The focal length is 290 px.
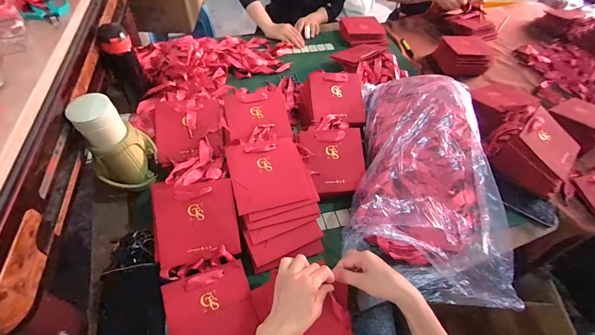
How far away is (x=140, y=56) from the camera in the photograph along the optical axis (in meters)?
0.823

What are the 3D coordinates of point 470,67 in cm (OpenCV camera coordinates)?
(55.1, -31.9, 93.6)

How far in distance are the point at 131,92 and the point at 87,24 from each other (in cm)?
17.6

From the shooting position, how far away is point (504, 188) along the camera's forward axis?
26.27 inches

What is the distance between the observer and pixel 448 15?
1137 millimetres

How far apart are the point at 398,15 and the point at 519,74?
23.48 inches

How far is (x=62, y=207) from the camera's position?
468 mm

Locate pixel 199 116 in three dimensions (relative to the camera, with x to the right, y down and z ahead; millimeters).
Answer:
(-219, -115, 660)

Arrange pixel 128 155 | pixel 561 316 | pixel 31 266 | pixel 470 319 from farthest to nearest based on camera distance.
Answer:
pixel 470 319 → pixel 561 316 → pixel 128 155 → pixel 31 266

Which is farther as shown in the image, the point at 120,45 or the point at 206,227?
the point at 120,45

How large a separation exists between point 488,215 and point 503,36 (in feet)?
3.229

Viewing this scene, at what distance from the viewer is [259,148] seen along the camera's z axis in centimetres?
58.7

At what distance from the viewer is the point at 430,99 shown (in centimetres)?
66.1

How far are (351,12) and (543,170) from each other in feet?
6.439

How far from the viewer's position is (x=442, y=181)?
1.964ft

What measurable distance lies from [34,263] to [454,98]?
81.3 cm

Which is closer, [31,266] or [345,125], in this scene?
[31,266]

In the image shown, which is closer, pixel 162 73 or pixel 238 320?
pixel 238 320

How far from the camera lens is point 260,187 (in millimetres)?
563

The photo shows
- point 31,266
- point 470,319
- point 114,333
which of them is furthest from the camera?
point 470,319

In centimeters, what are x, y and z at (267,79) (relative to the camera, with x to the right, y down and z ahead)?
(-9.0, -26.6, 89.3)

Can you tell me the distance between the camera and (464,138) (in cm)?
62.7

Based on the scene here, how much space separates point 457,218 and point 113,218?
2.293 feet
